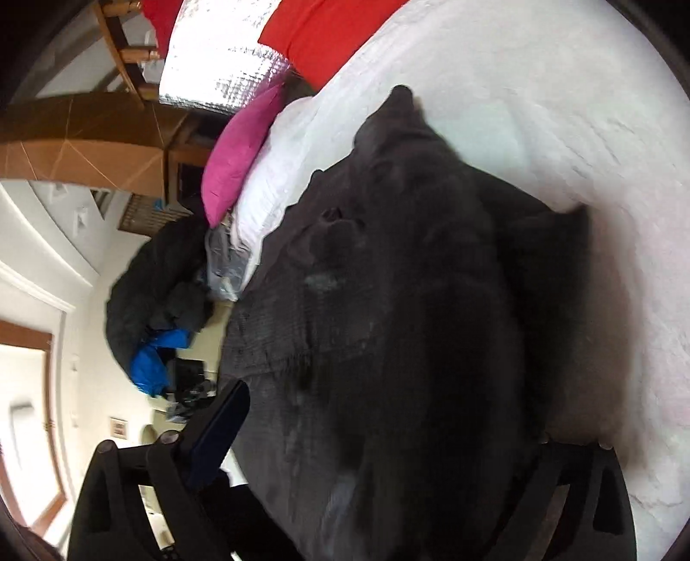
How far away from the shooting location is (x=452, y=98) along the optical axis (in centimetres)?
13.5

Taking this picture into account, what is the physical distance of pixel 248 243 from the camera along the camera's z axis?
2.623 feet

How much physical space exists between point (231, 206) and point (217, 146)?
0.685 feet

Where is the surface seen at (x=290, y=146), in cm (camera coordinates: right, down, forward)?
(-12.8, -34.0, 49.0)

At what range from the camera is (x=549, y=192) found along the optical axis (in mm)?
84

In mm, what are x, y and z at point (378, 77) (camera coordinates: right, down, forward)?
(36, -281, 240)

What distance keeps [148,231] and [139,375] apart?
13.453 feet

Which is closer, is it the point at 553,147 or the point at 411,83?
the point at 553,147

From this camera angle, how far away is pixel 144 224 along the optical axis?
3.43m

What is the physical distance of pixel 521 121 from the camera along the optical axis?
0.09m

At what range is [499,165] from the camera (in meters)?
0.11

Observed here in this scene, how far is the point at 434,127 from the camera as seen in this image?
0.15 meters

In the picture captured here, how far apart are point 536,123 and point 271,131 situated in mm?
621

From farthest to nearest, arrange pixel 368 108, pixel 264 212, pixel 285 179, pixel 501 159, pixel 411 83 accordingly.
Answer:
1. pixel 264 212
2. pixel 285 179
3. pixel 368 108
4. pixel 411 83
5. pixel 501 159

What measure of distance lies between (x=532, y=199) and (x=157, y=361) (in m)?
1.09

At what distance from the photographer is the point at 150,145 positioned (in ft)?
2.22

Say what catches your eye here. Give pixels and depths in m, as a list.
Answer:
- pink cushion (242, 150): 0.510 m

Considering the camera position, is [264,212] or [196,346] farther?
[196,346]
